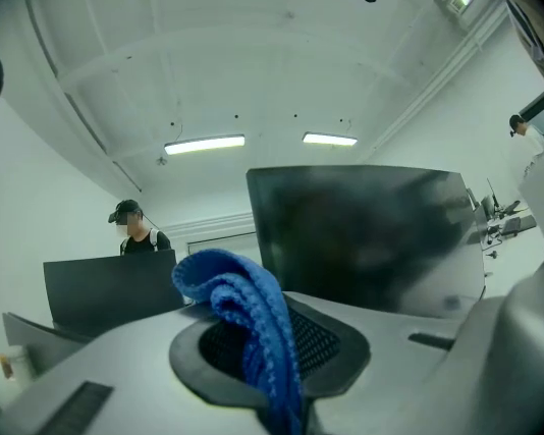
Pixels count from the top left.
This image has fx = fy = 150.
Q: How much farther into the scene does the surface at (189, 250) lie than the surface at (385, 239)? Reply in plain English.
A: 301 cm more distance.
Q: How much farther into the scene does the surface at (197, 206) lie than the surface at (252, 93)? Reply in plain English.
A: 115 cm more distance.
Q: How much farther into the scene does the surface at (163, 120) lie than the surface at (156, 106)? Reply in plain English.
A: 25 cm more distance.
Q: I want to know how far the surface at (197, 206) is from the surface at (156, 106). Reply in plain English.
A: They're about 204 cm apart.
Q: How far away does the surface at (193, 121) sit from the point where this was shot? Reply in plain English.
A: Estimated at 211 cm.
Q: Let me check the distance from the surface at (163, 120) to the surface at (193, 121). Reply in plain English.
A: Somewhere around 48 cm.
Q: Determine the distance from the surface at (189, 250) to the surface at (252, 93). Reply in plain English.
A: It comes to 328 cm.
